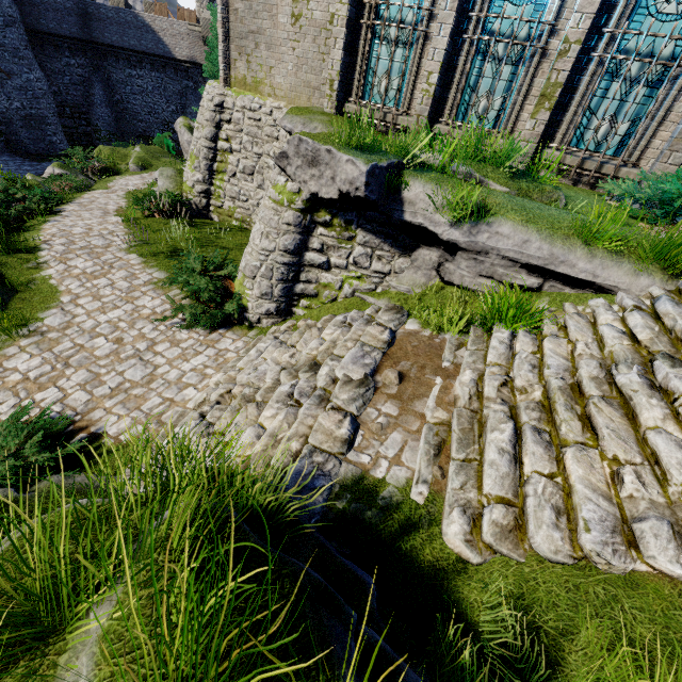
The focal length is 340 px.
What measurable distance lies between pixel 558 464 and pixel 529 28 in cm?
1019

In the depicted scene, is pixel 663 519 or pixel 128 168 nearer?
pixel 663 519

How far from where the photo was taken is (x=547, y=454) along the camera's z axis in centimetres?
352

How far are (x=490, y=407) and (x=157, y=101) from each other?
41.1 m

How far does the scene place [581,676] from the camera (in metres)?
2.21

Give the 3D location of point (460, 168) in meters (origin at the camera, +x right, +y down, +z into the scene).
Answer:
(2.48, -3.56, 7.05)

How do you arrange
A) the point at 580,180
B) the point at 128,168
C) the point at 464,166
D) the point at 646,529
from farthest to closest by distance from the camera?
the point at 128,168 → the point at 580,180 → the point at 464,166 → the point at 646,529

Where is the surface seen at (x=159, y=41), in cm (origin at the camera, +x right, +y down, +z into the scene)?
(-1553, -2565, 2916)

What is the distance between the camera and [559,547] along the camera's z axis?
2779 millimetres

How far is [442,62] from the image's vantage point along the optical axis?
8883 mm

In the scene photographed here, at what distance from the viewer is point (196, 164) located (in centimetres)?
1333

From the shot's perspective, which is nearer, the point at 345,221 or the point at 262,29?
the point at 345,221

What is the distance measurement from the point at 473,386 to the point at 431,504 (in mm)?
1900

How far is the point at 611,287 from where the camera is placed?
5.54m

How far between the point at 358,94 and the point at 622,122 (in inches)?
277

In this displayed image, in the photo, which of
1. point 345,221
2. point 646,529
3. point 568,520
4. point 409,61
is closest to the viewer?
point 646,529

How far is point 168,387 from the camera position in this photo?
6621mm

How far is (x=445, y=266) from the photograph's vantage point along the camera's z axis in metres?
7.01

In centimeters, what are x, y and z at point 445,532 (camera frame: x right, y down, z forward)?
(97, 177, 316)

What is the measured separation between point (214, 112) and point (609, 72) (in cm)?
1196

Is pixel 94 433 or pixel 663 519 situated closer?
pixel 663 519

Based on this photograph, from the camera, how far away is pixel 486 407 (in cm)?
429

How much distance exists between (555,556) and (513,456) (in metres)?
1.03
